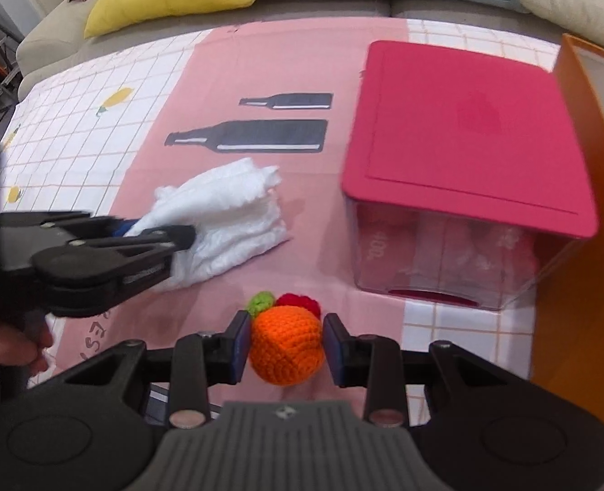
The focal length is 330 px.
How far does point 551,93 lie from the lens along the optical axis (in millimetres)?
136

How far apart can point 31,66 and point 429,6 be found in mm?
1007

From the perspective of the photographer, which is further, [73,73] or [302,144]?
[73,73]

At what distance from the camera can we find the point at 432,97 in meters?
0.145

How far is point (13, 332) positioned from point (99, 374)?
107 mm

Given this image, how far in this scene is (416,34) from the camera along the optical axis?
0.339 meters

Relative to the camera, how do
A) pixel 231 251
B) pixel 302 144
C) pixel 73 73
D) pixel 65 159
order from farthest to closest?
pixel 73 73, pixel 65 159, pixel 302 144, pixel 231 251

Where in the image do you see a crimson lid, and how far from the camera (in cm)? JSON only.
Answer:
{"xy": [465, 125], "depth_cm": 13.5}

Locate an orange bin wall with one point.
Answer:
[583,252]

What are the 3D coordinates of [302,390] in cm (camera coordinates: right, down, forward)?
(0.1, 9.2, 20.3)

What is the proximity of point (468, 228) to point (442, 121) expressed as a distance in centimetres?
5.0

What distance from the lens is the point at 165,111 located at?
36.0 centimetres

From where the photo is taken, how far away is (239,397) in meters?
0.213

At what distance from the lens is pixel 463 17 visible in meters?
0.379

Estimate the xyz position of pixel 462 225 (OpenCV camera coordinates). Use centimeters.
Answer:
(7.2, -0.9, 14.2)

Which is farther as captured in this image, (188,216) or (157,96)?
(157,96)

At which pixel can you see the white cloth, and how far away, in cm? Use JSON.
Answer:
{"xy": [238, 212], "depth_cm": 22.2}

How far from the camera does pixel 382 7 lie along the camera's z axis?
16.98 inches

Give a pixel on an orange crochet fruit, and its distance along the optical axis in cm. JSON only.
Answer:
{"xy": [287, 345], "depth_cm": 12.8}

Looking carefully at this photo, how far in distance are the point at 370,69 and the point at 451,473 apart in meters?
0.176

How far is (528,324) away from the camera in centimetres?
19.8
